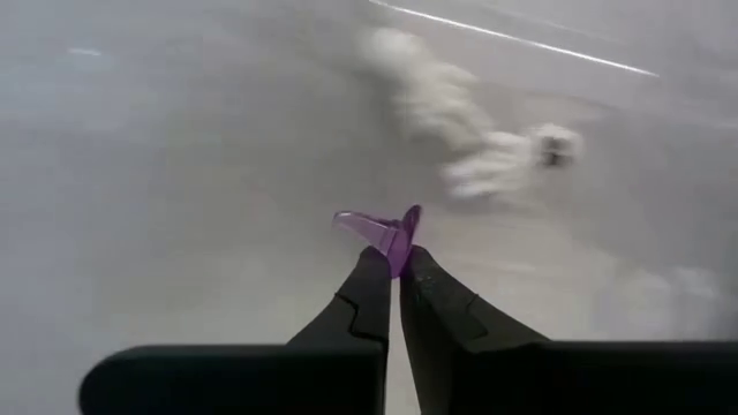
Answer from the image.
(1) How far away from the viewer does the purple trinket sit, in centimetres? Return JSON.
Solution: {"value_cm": 11.0}
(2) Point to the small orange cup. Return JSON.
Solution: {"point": null}
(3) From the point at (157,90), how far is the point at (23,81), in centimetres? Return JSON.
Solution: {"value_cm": 2.9}
